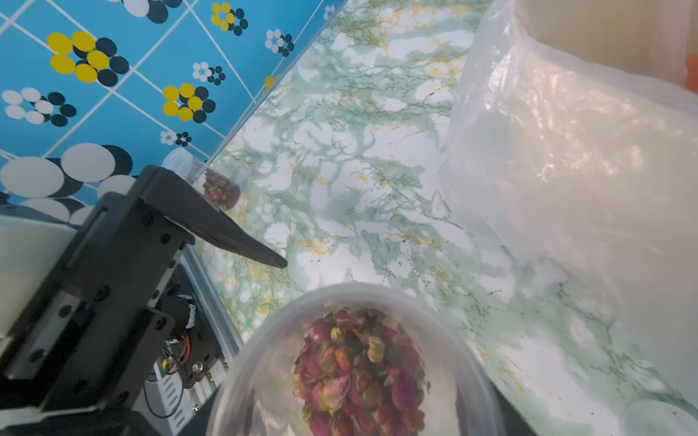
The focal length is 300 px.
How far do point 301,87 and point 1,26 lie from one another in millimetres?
431

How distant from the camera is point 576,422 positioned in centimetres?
28.1

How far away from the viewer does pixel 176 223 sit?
0.583 feet

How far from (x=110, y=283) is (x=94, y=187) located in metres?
0.580

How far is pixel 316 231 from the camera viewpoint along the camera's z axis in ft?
1.488

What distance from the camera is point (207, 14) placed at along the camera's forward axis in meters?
0.551

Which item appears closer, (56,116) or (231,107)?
(56,116)

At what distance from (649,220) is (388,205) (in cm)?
31.8

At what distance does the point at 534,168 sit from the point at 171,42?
0.635m

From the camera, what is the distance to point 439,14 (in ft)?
1.691

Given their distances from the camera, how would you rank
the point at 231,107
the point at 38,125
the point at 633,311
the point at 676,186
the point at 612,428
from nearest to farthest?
the point at 676,186, the point at 633,311, the point at 612,428, the point at 38,125, the point at 231,107

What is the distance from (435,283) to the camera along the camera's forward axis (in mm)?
365

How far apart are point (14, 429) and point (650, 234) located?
25.5 centimetres

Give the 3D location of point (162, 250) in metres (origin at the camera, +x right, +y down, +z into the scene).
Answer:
(-0.109, 0.017, 0.176)

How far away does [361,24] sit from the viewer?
0.583 m

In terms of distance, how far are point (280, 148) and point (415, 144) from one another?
0.245 metres

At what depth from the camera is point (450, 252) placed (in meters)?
0.372

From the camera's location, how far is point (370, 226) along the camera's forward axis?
0.422 metres

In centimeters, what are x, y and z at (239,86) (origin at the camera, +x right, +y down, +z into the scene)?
(-24.0, -27.0, 65.4)

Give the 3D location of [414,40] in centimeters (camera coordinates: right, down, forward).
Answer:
(11.1, -28.5, 51.5)

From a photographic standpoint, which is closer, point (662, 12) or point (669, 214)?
point (669, 214)

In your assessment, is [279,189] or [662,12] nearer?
[662,12]

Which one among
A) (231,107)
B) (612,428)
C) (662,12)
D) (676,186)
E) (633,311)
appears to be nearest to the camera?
(676,186)
